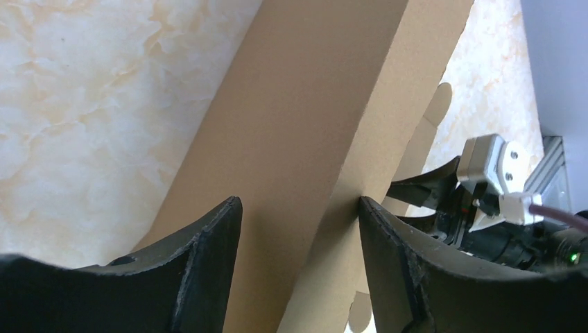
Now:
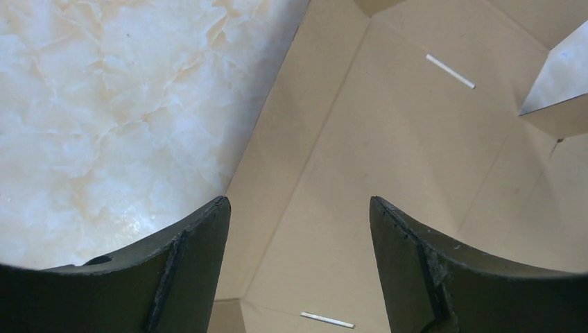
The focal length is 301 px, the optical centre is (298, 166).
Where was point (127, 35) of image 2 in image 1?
[62, 40]
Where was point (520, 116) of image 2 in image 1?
hidden
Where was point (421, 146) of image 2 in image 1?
hidden
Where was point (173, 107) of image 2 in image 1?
[111, 109]
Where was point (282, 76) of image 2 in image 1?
[213, 83]
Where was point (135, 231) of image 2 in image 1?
[72, 232]
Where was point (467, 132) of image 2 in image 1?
hidden
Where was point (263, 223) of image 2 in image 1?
hidden
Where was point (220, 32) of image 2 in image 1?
[156, 43]
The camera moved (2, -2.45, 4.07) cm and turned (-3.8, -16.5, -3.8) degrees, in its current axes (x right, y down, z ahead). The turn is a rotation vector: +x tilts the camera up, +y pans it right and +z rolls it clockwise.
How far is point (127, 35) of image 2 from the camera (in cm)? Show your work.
Match in image 1: (62, 40)
Lens distortion: small
Corrected for the turn = (62, 40) rotated by (3.8, 16.5, 3.8) degrees = (182, 26)
Parallax in x = 182 - 127 = 55 px
Pixels from centre = 182 - 298 = -116 px
Depth = (focal length * move right - pixels from centre * move ahead) / parallax = (301 * 2 - (-116) * 4.07) / 55 = (602 - (-472.12)) / 55 = 1074.12 / 55 = 19.5 cm
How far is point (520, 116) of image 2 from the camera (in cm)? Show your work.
Match in image 1: hidden, so can't triangulate
Depth by eye: about 29.0 cm
